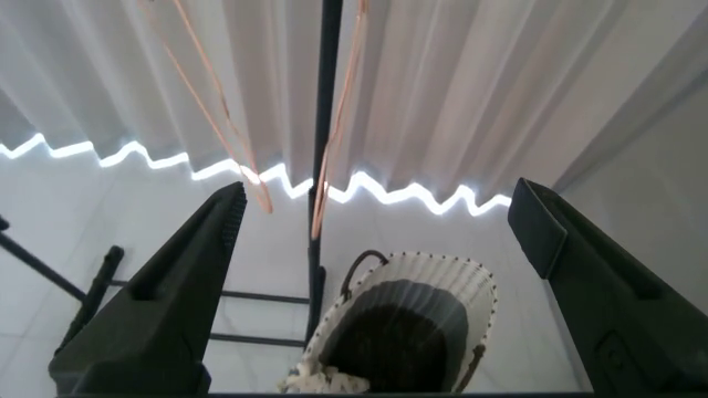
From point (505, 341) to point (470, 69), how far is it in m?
0.92

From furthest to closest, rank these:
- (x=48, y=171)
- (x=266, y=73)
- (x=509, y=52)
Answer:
(x=48, y=171) → (x=266, y=73) → (x=509, y=52)

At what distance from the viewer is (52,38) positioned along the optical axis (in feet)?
3.54

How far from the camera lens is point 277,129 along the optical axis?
4.616 feet

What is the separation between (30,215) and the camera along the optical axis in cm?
127.3

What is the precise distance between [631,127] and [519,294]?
68.7cm

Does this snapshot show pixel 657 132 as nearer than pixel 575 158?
Yes

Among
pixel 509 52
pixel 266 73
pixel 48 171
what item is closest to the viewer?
pixel 509 52

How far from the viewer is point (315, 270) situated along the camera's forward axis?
82.9 cm

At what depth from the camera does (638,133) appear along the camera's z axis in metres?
1.13

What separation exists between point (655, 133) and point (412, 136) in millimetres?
761

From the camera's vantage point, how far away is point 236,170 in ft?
4.90

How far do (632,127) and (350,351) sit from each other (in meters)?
1.16

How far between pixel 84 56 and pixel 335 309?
1.16 m

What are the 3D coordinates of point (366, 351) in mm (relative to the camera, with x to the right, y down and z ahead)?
(45, 466, 1103)

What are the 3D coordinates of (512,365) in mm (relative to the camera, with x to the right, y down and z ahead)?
(540, 555, 1192)

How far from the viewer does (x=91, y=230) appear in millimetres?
1282

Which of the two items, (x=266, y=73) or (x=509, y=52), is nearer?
(x=509, y=52)

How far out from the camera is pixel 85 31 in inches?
41.66

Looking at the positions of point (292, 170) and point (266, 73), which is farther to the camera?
point (292, 170)

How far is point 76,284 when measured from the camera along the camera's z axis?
117.2 centimetres

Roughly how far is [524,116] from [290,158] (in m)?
0.88

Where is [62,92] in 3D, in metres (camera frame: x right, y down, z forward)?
(-1.020, -0.382, 1.236)
